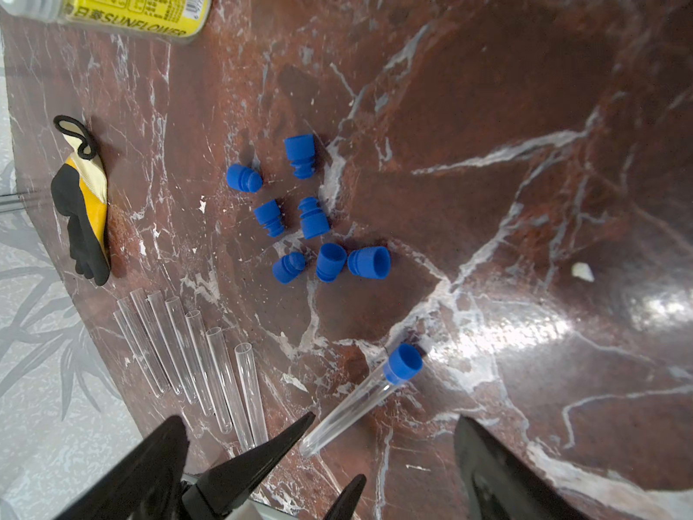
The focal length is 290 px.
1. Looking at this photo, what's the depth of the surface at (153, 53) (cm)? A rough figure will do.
21
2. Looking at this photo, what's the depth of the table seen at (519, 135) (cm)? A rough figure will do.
11
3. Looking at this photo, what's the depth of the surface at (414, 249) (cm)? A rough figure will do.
15
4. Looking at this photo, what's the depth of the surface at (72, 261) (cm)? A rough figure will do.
53
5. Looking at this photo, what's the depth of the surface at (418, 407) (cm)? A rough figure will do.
18
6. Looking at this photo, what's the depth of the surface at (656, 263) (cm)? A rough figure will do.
11
